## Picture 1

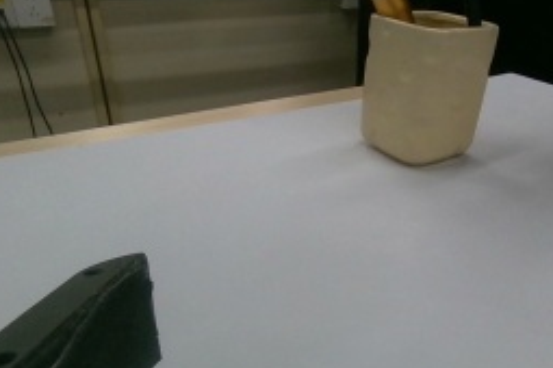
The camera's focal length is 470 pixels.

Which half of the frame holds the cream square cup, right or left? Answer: right
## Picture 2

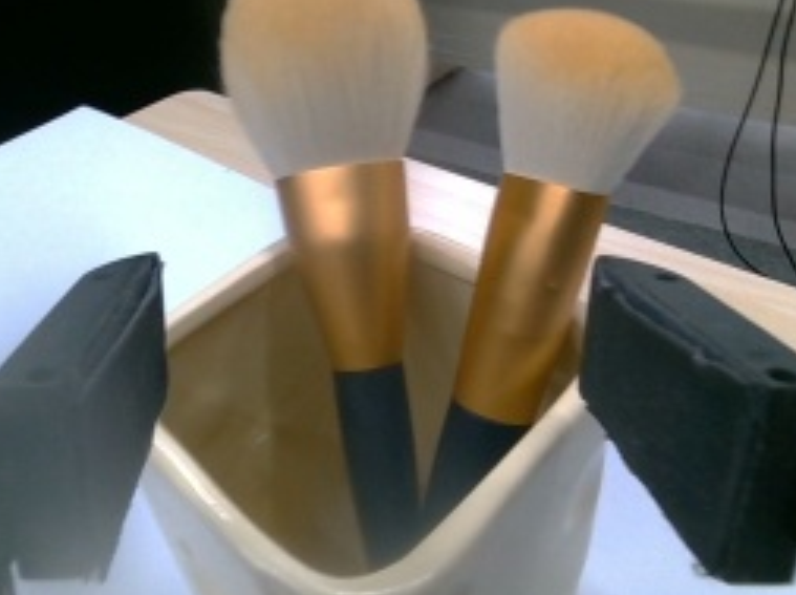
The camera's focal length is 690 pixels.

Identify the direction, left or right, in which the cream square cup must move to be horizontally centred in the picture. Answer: right
